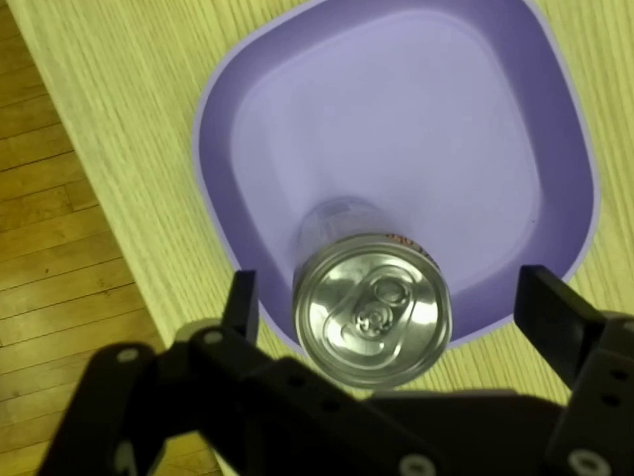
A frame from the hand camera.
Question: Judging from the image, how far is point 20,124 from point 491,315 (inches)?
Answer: approx. 40.1 in

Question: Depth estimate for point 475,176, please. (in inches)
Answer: approx. 10.6 in

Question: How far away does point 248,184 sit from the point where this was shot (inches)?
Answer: approx. 10.5 in

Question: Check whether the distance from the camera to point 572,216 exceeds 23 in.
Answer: no

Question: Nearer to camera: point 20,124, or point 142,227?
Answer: point 142,227

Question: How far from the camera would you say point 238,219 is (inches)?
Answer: approx. 10.3 in

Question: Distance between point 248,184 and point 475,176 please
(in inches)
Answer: approx. 4.9 in

